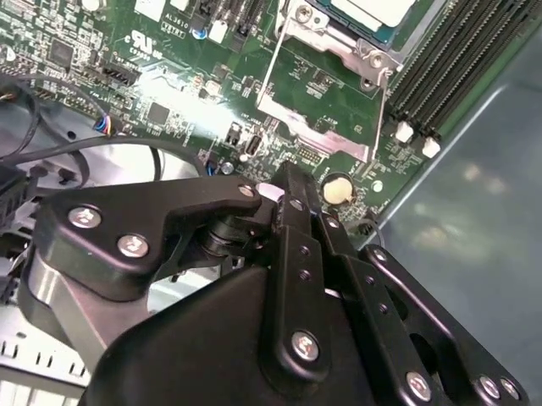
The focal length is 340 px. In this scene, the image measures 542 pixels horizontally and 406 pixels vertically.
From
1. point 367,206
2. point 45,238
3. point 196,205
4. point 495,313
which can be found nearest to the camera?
point 45,238

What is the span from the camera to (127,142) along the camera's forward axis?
0.668ft

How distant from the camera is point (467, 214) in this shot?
6.87 inches

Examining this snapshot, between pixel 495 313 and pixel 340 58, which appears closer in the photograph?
pixel 495 313

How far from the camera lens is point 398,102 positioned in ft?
0.646

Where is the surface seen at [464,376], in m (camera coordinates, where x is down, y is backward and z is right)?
(0.044, -0.083, 0.049)

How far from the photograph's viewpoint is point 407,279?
11.2 cm

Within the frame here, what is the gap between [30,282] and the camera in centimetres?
7.2

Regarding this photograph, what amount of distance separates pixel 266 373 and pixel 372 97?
7.00 inches

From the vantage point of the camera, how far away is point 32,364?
0.198 meters

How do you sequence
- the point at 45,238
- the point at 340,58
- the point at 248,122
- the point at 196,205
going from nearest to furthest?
the point at 45,238 → the point at 196,205 → the point at 340,58 → the point at 248,122

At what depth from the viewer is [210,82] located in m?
0.192

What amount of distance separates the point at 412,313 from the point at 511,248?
76 millimetres

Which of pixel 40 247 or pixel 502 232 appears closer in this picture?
pixel 40 247

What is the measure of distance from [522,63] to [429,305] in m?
0.161

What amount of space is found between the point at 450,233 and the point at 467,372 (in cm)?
11.2

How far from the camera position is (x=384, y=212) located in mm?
239

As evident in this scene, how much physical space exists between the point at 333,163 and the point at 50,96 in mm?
178

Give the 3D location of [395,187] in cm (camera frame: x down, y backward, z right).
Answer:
(-1.0, -23.1, 8.6)

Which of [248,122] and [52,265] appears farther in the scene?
[248,122]

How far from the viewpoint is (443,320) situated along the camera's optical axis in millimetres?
99

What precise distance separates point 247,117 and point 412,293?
141 mm

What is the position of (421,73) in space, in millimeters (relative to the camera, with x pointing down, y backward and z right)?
(-73, -189, 86)
